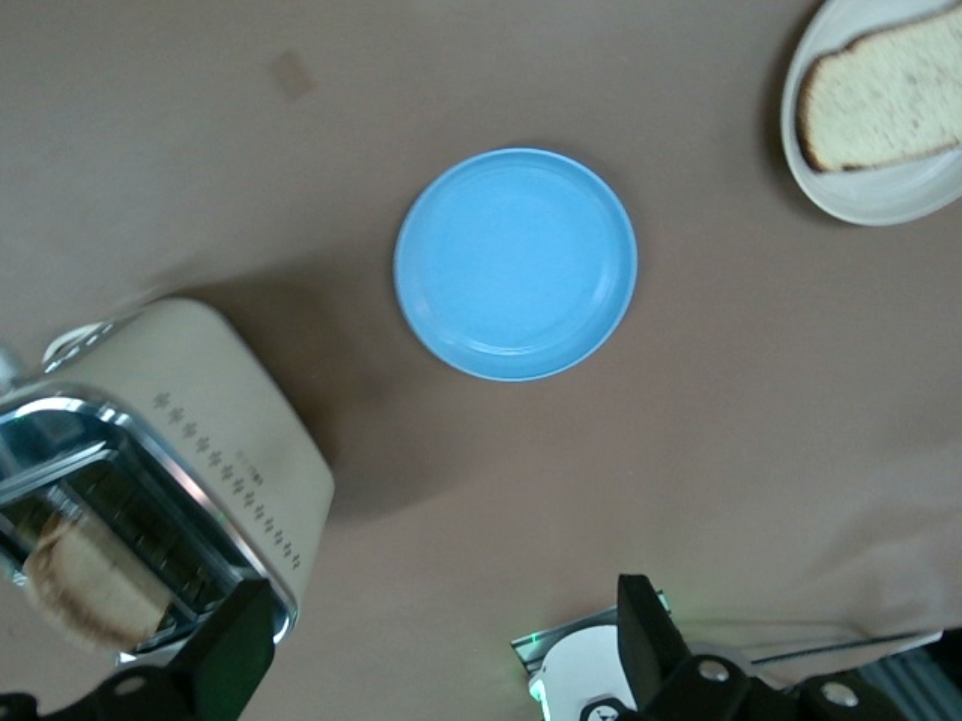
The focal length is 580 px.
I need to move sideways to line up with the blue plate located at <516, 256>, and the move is 3.5 cm right.
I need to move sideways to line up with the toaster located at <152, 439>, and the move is 19.6 cm left.
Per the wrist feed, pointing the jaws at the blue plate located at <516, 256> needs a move up.
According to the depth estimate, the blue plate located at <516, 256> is 48.9 cm from the camera.
